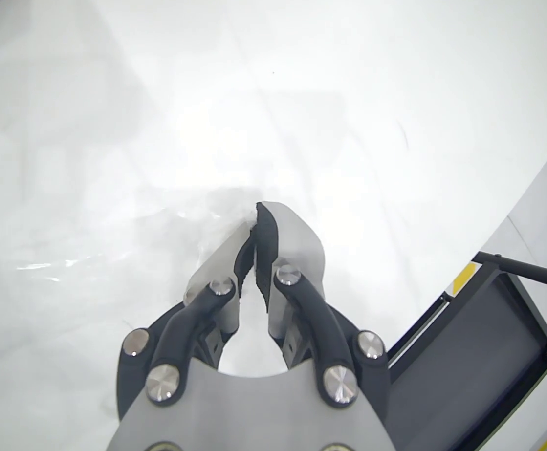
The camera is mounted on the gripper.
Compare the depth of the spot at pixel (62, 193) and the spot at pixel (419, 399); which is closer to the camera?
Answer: spot at pixel (62, 193)
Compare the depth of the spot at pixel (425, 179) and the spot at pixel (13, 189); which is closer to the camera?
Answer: spot at pixel (13, 189)
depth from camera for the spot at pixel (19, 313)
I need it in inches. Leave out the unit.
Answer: 4.6
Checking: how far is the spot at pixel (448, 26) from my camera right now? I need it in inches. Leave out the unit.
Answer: 5.2
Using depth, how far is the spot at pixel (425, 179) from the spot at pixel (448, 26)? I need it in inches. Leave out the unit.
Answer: 3.6
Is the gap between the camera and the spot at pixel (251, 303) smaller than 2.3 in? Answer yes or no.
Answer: no
